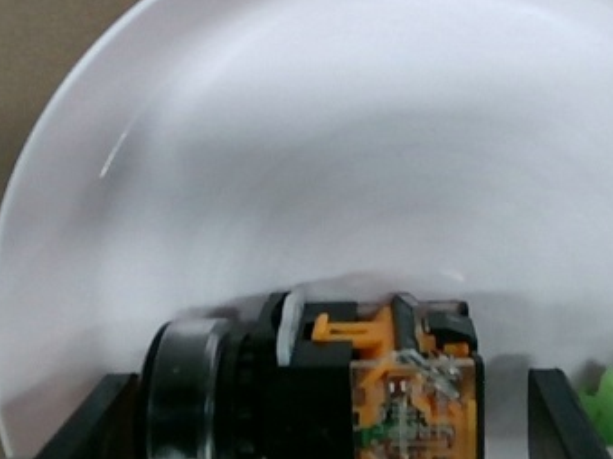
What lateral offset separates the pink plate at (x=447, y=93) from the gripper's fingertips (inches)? Roughly 1.0 in right.
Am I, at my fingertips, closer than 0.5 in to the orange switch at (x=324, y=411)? no
